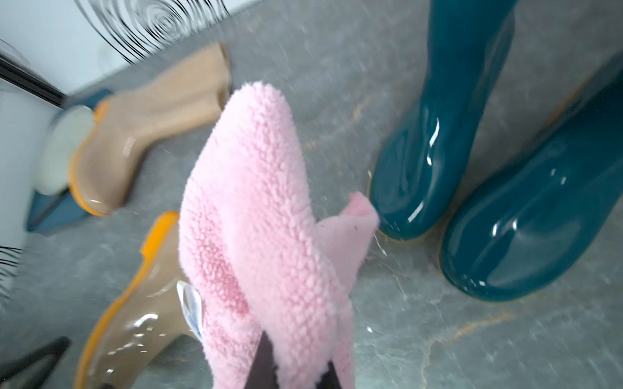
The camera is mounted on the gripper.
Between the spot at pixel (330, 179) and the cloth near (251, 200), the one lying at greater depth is the spot at pixel (330, 179).
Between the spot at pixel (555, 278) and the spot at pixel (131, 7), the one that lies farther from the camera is the spot at pixel (131, 7).
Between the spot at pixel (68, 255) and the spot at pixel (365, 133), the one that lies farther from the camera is the spot at pixel (68, 255).
